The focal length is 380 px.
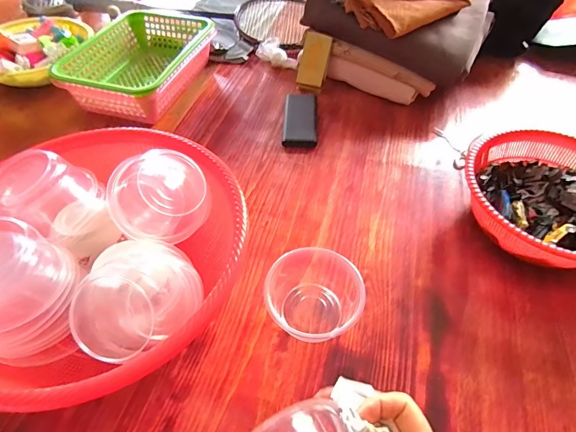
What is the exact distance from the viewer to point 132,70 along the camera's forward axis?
2.723 feet

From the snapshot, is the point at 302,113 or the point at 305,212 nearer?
the point at 305,212

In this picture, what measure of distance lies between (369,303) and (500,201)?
237 mm

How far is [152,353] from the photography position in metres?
0.332

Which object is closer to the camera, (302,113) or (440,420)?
(440,420)

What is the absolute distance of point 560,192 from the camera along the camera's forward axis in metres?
0.528

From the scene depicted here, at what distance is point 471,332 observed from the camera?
0.466 metres

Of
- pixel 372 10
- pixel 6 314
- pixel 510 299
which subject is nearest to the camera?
pixel 6 314

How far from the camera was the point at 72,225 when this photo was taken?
458 millimetres

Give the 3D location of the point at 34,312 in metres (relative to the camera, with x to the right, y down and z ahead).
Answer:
(-0.251, 0.096, 0.372)

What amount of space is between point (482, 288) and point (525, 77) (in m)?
0.593

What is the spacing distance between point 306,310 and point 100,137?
360 millimetres

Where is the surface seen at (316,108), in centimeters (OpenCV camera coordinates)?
(5.6, -21.2, 73.8)

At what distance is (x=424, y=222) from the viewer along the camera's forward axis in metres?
0.571

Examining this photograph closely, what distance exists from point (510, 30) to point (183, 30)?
0.743m

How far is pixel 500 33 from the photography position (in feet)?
2.791

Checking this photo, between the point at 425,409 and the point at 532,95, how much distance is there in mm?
707

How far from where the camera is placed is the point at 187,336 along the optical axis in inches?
13.61

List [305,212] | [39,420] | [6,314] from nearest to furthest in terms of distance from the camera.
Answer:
1. [6,314]
2. [39,420]
3. [305,212]

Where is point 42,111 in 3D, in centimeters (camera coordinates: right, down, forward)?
(-49.1, -20.8, 74.6)

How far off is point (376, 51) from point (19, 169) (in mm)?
618

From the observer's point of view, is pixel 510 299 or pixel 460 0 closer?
pixel 510 299

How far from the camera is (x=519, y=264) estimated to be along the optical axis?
0.523 m
